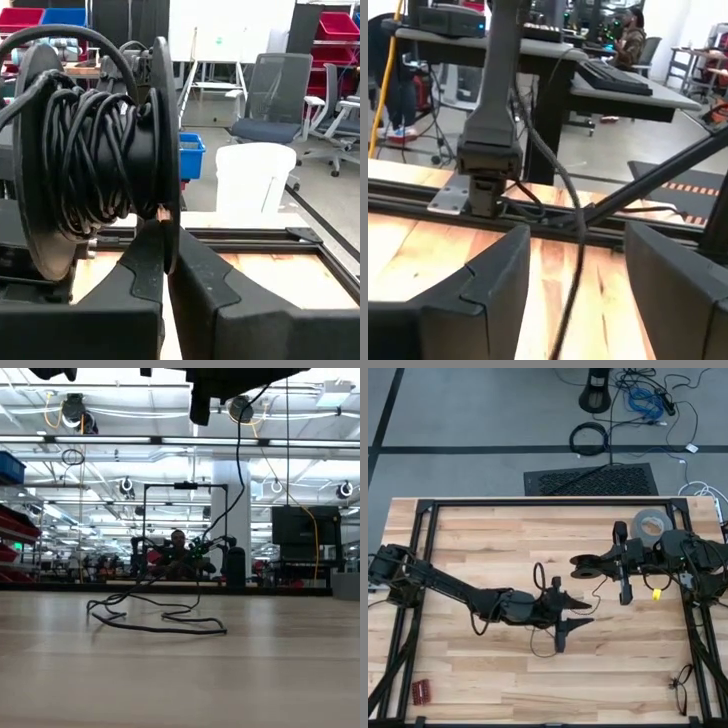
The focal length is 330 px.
### Which is closer: the surface at (115, 155), the surface at (99, 261)? Answer in a sentence.
The surface at (115, 155) is closest.

### What is the distance between the black spool near (88, 161) and the surface at (140, 185), measured point to point, in centimeters? Answer in a sentence.
The distance is about 1.9 cm.

### Under 20 cm from the camera, the black spool near (88, 161)?
yes

### Which is closer to the camera if you compare the surface at (331, 242) and the surface at (221, 32)? Answer in a sentence.
The surface at (331, 242) is nearer the lens.

### The surface at (115, 155) to the surface at (221, 32), how far, in centimeters? Tell me briefly.
Somewhere around 467.0 cm.

### How far back from the lens is the surface at (231, 188), in centimeters? Tell me briefly.
About 185.7 cm from the camera.

